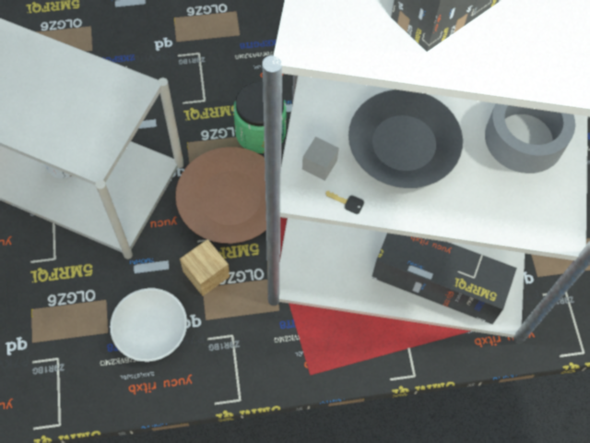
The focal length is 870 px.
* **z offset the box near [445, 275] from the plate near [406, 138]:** 0.19 m.
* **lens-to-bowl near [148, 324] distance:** 1.39 m.
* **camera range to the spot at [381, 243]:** 1.45 m.
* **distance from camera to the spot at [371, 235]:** 1.45 m.
